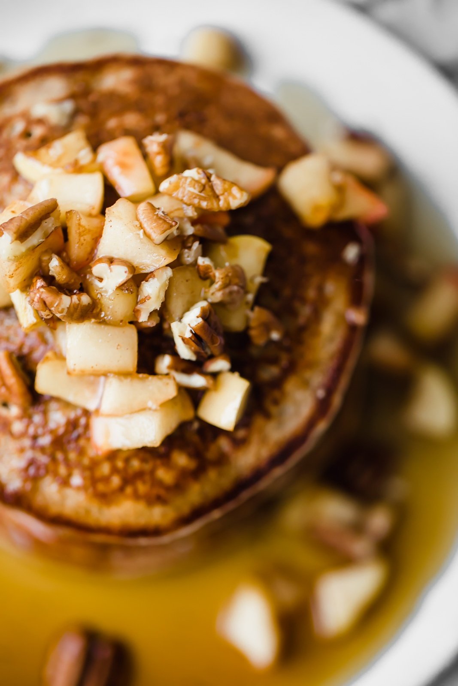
Q1. depth from camera for the diced apple piece at <140, 426>
Measure in centimeters.
A1. approximately 23.8 cm

Q2. Find the real distance, not the image one, between the chopped pecan at <204, 191> and the diced apple piece at <140, 426>. Measure in centimeters.
A2. approximately 5.7 cm

Q3. What's the camera depth reading for the chopped pecan at <204, 191> in centimeters?
A3. approximately 23.4 cm

